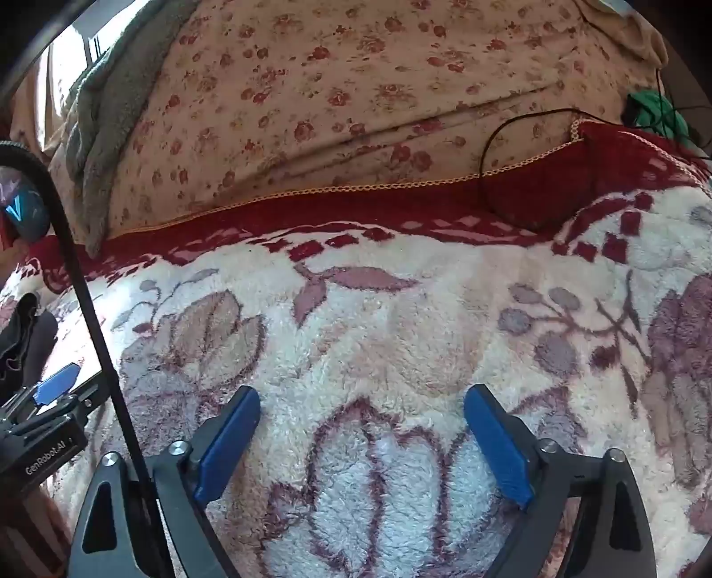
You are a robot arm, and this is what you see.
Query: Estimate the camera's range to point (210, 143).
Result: 269 mm.
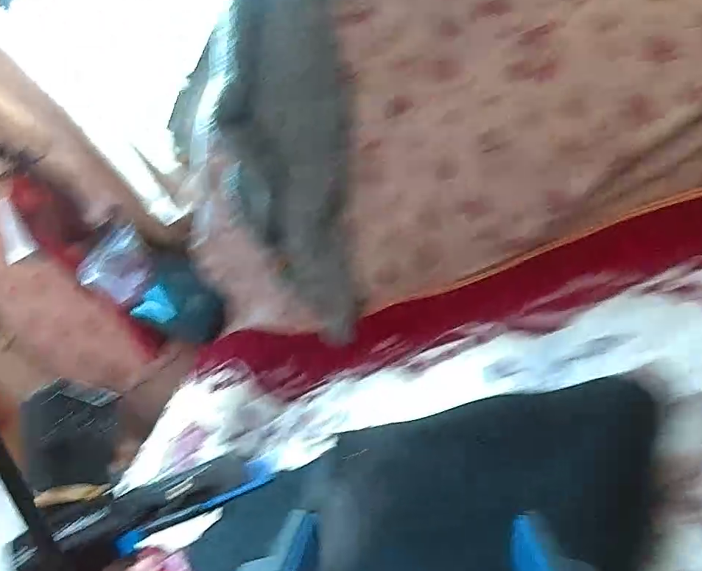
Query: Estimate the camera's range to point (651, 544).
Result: 119 mm.
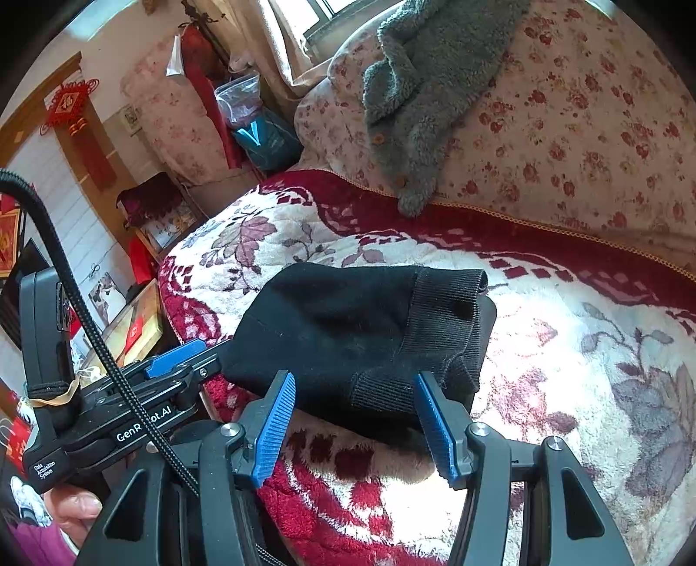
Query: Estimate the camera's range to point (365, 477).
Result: 174 mm.
